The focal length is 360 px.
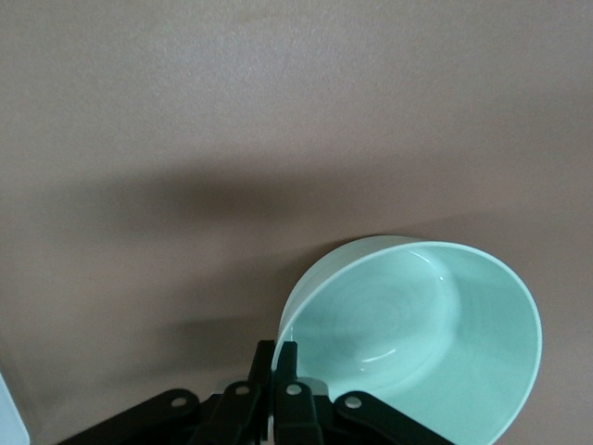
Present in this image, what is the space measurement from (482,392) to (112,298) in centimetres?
17.8

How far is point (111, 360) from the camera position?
0.180 m

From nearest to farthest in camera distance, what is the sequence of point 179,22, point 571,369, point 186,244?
1. point 179,22
2. point 186,244
3. point 571,369

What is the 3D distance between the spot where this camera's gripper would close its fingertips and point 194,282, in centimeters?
5.5

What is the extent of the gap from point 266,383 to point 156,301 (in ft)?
0.251

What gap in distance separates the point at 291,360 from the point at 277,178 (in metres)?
0.079

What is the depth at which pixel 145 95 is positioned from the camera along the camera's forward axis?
14.8 cm

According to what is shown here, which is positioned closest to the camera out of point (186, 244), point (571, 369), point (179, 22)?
point (179, 22)

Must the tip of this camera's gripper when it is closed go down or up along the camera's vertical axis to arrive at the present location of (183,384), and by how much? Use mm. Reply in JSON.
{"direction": "down", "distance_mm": 21}

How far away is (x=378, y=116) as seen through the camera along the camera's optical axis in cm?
16.3

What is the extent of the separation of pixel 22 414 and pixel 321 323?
159 mm

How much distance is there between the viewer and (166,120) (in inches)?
5.99

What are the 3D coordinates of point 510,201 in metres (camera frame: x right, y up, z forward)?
(0.108, 0.013, 0.183)

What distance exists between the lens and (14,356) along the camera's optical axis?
173 mm

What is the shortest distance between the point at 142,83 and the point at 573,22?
0.192 meters

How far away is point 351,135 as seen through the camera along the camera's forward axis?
0.164m

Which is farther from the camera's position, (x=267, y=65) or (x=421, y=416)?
(x=421, y=416)

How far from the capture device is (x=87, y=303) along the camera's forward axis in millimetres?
171

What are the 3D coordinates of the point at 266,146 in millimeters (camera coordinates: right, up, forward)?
(-15, 36, 160)

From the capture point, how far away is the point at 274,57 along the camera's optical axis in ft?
0.493

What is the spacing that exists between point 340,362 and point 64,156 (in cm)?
16.4

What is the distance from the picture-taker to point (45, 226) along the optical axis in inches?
6.23

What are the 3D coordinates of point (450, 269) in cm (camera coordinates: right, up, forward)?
(7.4, -2.1, 17.5)

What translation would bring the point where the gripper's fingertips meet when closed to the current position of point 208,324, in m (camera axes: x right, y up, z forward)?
(-0.036, 0.013, 0.017)

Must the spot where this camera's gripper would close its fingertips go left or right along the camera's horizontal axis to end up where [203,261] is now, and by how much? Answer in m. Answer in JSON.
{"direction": "left", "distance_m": 0.036}

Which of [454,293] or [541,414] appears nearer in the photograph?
[454,293]

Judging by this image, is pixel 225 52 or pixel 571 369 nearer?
pixel 225 52
